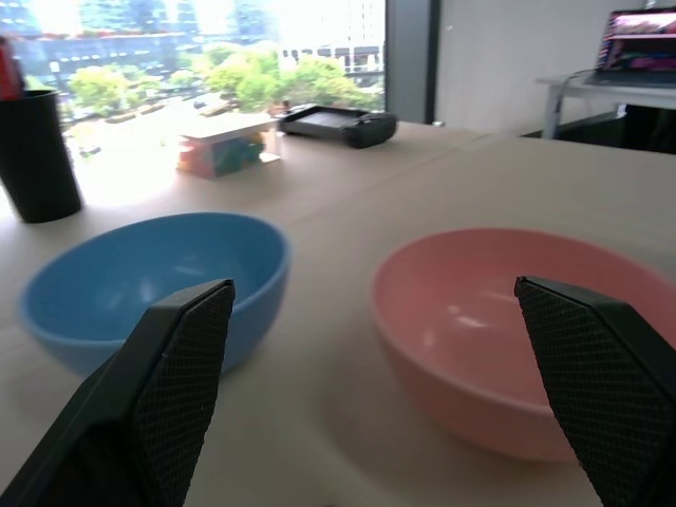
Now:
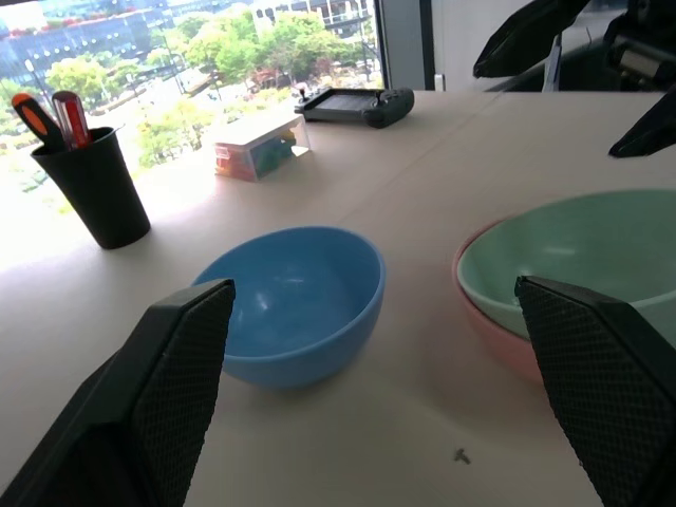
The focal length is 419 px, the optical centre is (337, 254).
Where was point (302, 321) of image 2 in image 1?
hidden
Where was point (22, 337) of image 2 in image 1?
out of view
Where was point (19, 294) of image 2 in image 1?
out of view
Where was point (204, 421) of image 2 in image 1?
on the gripper
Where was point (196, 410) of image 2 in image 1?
on the gripper
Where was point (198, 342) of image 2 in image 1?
on the gripper
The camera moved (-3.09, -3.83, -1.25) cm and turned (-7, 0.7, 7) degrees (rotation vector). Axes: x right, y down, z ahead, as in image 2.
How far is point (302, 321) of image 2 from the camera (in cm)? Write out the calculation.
Same point in image 1: hidden, so can't triangulate
Depth ~ 28.7 cm
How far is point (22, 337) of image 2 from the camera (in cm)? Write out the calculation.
Same point in image 1: out of view, so can't triangulate
Depth ~ 34.0 cm
